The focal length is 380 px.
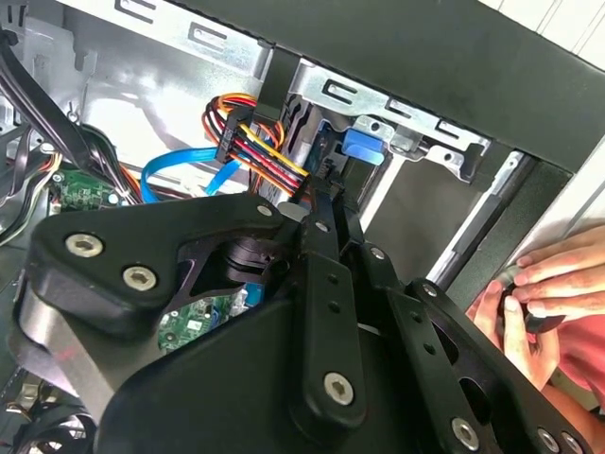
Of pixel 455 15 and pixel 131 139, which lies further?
pixel 131 139

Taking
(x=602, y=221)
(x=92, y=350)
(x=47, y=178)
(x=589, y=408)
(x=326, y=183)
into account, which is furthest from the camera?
(x=589, y=408)

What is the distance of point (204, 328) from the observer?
389 mm

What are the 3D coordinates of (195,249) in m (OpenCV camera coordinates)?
(-0.025, 0.006, 0.090)

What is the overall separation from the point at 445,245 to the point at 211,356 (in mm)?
140

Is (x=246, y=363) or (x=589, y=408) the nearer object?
(x=246, y=363)

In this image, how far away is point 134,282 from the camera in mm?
69

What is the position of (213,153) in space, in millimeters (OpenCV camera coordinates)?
(-43, -35, 186)

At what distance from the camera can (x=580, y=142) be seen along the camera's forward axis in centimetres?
14.5

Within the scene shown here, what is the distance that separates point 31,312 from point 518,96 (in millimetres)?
158

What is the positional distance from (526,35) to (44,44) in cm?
23.7

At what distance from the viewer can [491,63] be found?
0.420ft

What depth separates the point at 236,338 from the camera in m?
0.072

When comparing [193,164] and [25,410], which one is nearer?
[193,164]

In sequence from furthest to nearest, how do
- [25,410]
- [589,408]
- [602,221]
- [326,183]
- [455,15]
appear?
[589,408], [602,221], [25,410], [326,183], [455,15]

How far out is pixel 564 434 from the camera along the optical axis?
3.13 inches

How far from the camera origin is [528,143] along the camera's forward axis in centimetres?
14.4

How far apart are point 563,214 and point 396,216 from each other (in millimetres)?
236

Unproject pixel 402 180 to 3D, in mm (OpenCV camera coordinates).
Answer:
(74, -33, 275)

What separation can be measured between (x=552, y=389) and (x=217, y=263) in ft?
2.230

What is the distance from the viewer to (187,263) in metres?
0.091

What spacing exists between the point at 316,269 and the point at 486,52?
0.097 meters

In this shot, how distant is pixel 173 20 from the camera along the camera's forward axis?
0.377 feet
